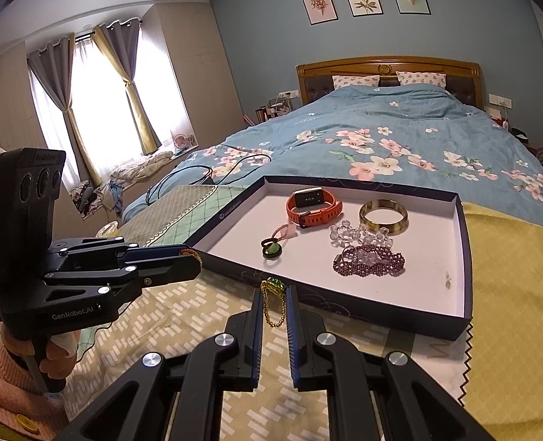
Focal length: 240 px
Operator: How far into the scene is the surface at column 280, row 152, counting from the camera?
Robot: 93.9 cm.
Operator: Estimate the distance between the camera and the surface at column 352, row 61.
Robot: 171.9 cm.
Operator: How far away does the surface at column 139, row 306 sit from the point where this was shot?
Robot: 23.6 cm.
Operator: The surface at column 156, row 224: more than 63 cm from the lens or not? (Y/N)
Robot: N.
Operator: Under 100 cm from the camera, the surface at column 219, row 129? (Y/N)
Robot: N.
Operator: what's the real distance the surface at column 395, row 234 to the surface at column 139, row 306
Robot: 31.3 cm.
